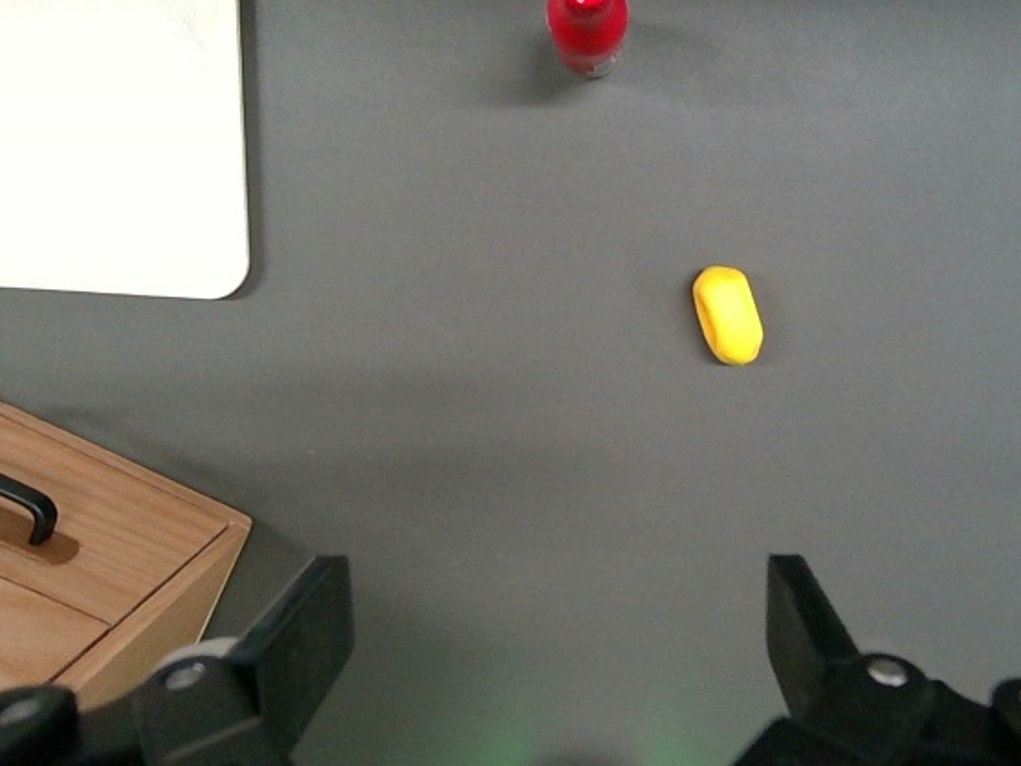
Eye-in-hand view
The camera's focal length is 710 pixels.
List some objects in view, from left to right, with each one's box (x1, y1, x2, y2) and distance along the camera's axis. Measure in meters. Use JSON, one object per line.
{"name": "wooden drawer box", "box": [0, 403, 251, 707], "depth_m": 0.515}
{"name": "yellow object", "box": [693, 266, 764, 365], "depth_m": 0.548}

